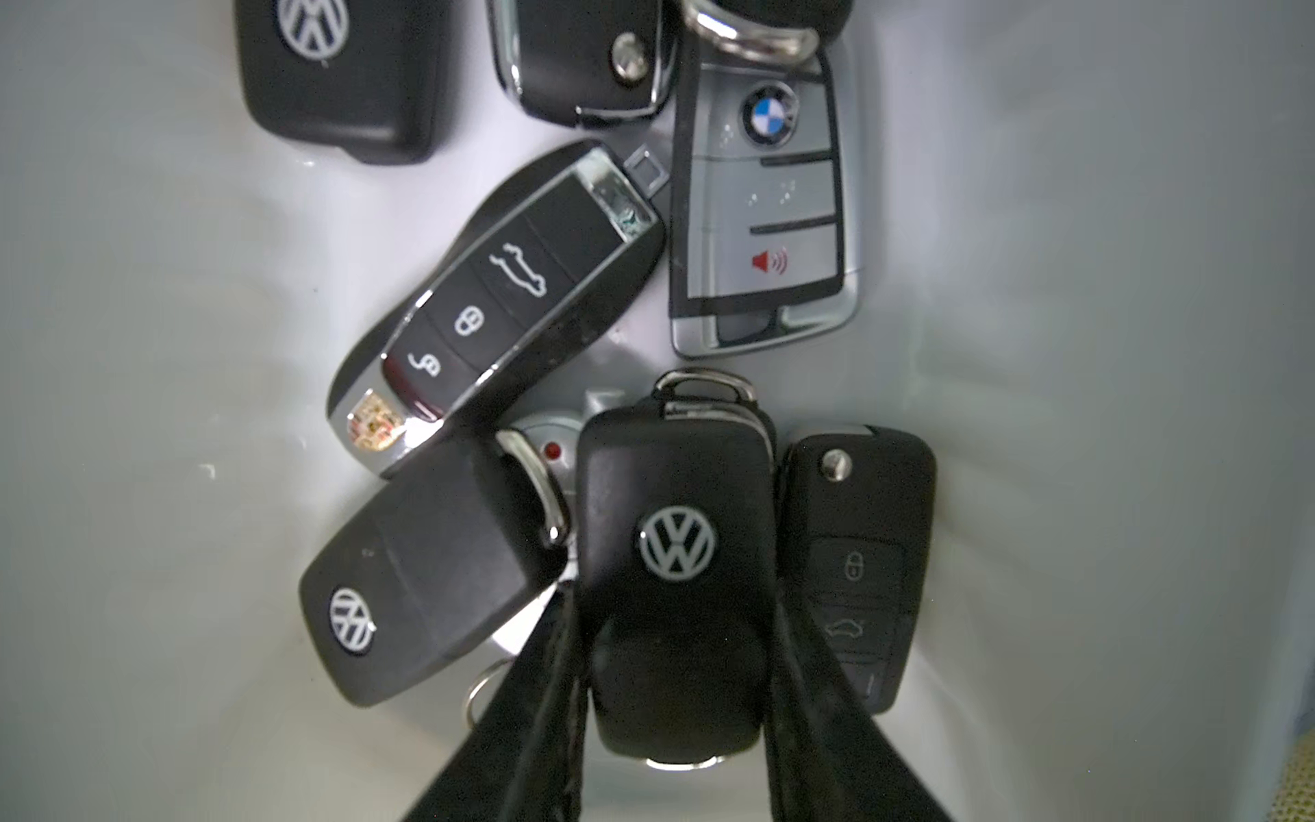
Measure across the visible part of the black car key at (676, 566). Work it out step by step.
True span: about 3.5 cm
Endpoints: (579, 567), (774, 566)
Span in pixels = sqrt((774 - 579)^2 + (567 - 566)^2) = 195 px
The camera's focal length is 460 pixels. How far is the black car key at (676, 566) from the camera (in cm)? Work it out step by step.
Depth = focal length * true span / span in pixels = 460 * 3.5 / 195 = 8.3 cm
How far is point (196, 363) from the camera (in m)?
0.096
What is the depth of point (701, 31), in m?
0.088
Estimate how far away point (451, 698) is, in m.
0.113
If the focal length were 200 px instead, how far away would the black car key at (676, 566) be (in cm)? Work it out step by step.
Depth = focal length * true span / span in pixels = 200 * 3.5 / 195 = 3.6 cm
